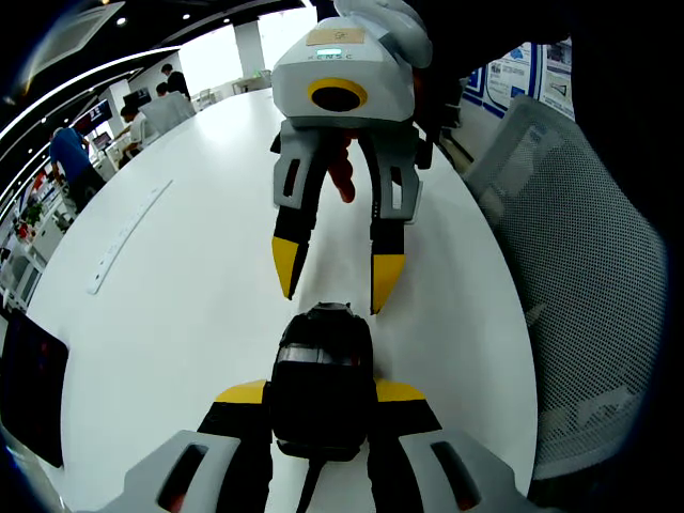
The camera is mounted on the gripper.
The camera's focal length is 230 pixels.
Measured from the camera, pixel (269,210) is 0.281 meters away.
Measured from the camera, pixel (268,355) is 0.172 meters away.
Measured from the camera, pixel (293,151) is 0.138 meters away.
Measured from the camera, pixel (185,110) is 1.068 meters away.
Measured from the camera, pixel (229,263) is 0.232 meters away.
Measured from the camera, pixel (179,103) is 0.996 meters away.
